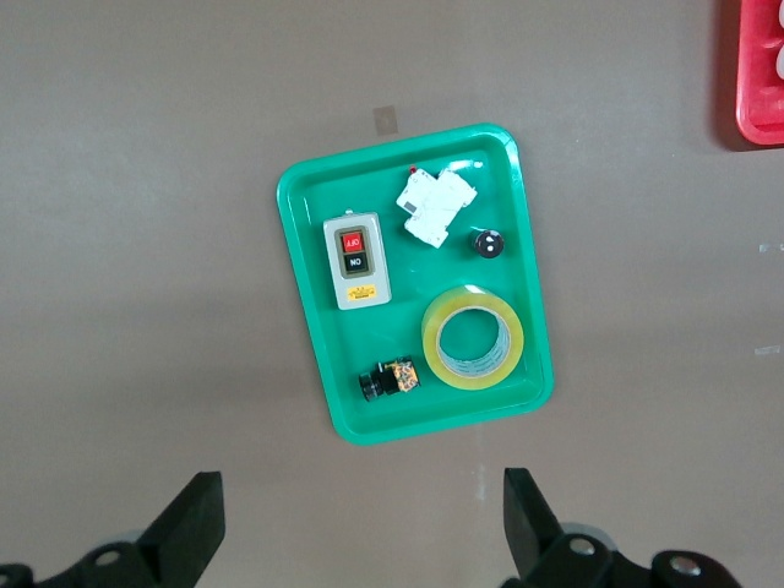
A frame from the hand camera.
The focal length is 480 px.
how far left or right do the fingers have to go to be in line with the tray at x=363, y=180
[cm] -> left by 2.7 cm
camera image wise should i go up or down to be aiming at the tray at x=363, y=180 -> up
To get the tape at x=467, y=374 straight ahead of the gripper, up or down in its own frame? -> down
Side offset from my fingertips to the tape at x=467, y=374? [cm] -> right by 9.0 cm
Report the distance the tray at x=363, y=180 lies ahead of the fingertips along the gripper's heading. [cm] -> approximately 38.3 cm
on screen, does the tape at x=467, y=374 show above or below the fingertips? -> above
